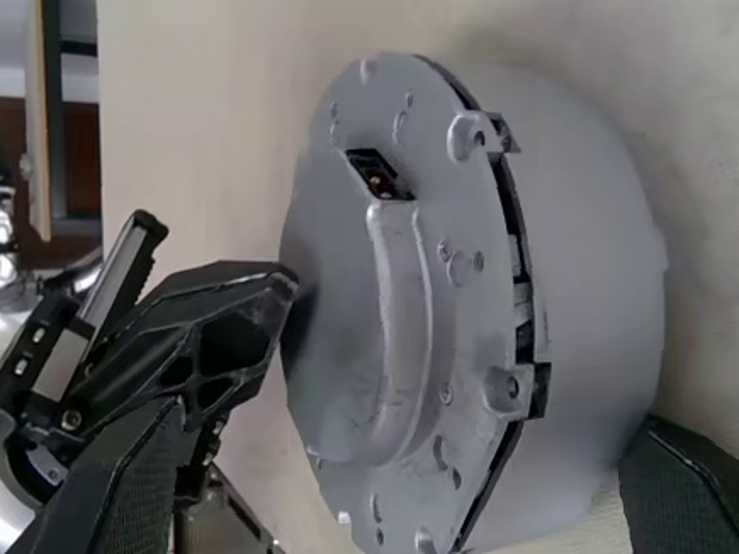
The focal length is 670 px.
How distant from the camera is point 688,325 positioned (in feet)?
0.339

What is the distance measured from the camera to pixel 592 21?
115 mm

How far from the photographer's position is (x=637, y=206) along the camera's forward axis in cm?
9.0

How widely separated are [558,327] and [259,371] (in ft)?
0.220

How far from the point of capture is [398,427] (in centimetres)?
10.4

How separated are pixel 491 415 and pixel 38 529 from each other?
0.175ft

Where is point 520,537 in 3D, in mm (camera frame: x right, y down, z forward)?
(23, 39, 100)

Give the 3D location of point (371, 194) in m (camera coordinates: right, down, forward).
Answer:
(0.000, -0.012, 0.098)

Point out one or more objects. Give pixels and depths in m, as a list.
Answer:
- motor housing (488, 306): 0.083 m

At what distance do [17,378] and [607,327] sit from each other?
0.133 meters

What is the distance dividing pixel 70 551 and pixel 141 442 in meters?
0.020

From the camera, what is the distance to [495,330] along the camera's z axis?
8.2 centimetres

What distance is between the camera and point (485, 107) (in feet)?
0.296

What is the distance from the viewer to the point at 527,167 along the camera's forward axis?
0.281 feet

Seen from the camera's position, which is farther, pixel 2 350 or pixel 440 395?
pixel 2 350

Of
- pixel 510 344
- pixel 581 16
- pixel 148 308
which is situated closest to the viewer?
pixel 510 344

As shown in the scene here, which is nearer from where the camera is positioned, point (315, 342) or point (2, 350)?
point (315, 342)

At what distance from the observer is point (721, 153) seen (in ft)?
0.317
